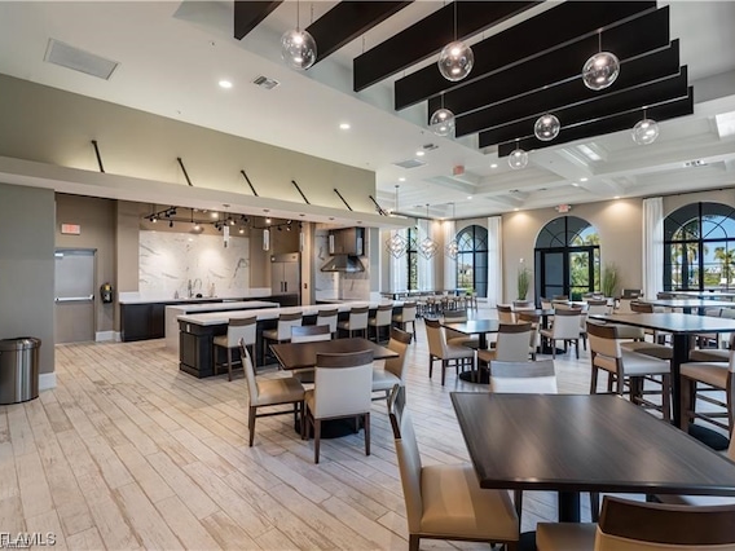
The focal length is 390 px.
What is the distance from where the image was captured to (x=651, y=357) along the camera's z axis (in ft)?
12.5

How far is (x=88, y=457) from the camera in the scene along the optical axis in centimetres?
338

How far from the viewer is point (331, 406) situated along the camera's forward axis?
10.5 feet

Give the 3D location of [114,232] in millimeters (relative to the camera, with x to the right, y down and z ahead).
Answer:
(-5901, -1018, 9384)

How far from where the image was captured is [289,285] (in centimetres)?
1090

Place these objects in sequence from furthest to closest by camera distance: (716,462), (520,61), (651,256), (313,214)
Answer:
1. (651,256)
2. (313,214)
3. (520,61)
4. (716,462)

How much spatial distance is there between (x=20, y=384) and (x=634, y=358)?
686cm

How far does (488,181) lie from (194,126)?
24.7ft

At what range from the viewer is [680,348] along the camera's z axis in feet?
11.9

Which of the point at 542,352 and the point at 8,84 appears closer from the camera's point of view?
the point at 8,84

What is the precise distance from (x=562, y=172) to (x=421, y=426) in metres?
7.10

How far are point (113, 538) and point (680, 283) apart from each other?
13.7 meters

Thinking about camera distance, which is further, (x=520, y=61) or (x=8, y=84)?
(x=8, y=84)

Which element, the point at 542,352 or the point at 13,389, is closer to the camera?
the point at 13,389

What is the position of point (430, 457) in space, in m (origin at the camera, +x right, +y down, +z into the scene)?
(0.53, 1.51, 3.21)

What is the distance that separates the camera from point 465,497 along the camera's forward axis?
179cm

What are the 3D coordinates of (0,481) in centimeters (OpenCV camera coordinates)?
(-271, 153, 301)

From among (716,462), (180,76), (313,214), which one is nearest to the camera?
(716,462)

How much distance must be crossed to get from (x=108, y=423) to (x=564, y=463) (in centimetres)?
443

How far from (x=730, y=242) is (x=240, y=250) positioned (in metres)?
13.7

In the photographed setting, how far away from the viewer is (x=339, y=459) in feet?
10.7

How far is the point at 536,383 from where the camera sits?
2475 millimetres

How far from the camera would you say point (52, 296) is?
537 cm
